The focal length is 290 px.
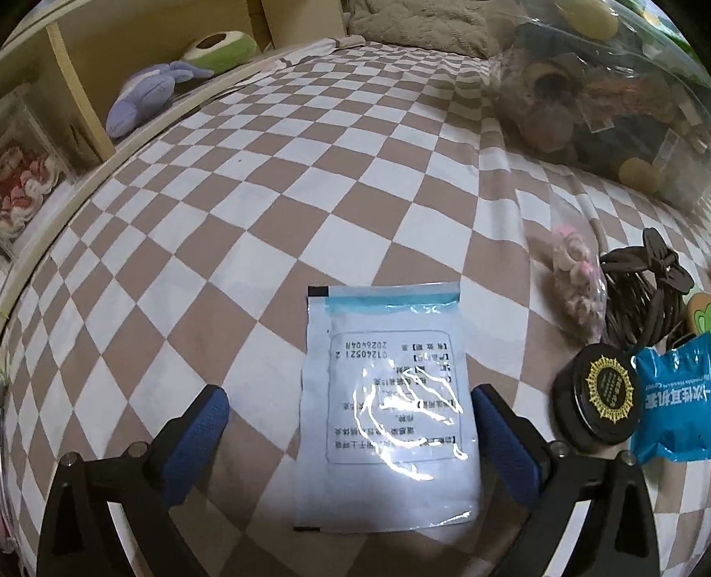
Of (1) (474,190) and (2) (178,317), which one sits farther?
(1) (474,190)

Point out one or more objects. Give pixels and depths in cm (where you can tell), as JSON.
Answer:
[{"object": "blue foil packet", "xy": [677, 402]}, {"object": "flat pale-blue sachet", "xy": [386, 407], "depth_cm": 9.9}]

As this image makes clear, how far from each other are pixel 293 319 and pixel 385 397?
52 millimetres

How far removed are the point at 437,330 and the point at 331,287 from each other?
0.051 metres

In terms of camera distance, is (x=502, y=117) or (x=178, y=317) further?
(x=502, y=117)

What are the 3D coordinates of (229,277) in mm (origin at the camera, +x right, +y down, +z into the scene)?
(-64, -6, 137)

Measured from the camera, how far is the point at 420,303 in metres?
0.127

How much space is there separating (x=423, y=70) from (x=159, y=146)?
1.345ft

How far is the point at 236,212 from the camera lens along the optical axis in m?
0.169

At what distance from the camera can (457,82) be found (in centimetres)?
32.7

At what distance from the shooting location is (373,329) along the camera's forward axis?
0.120 meters

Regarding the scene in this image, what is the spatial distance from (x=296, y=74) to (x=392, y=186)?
1.220 feet

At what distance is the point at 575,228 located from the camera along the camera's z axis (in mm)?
119

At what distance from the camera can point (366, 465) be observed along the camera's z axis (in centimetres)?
8.6

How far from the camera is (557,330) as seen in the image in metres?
0.116

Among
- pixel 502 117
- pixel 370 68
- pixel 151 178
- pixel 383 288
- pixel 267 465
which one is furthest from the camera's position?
pixel 370 68

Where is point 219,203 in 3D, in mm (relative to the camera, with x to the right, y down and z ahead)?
(-92, -59, 176)

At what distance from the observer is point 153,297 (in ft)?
0.430
